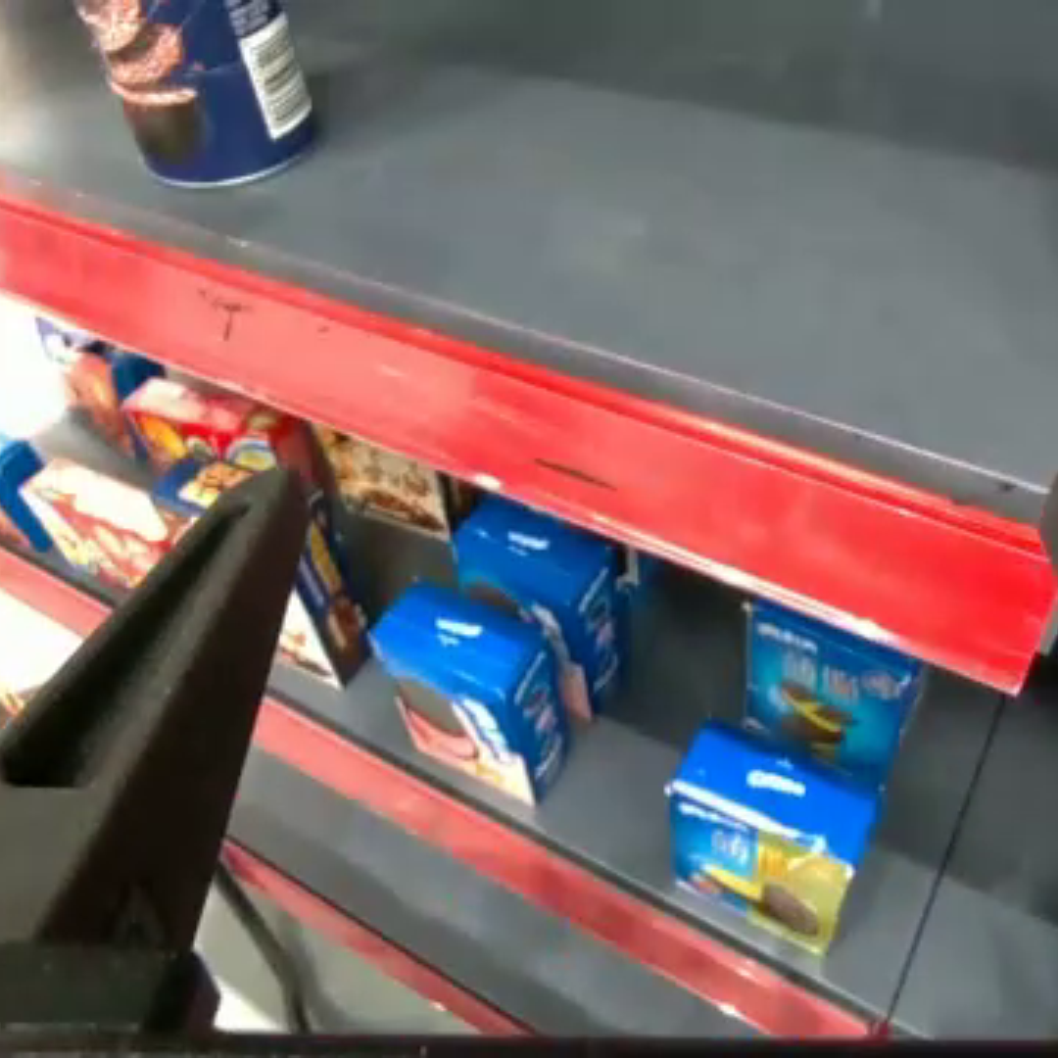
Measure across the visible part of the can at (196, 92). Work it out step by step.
Actual size ≈ 6.1 cm
Opposite edges: (116, 92), (307, 92)
Apparent size = 307 − 116 = 191 px
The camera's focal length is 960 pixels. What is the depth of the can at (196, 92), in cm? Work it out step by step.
Depth = focal length × actual size ÷ apparent size = 960 × 6.1 ÷ 191 = 30.7 cm
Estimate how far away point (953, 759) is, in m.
0.599
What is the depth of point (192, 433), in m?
0.655
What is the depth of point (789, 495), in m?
0.239
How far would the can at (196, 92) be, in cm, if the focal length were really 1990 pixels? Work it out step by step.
Depth = focal length × actual size ÷ apparent size = 1990 × 6.1 ÷ 191 = 63.6 cm
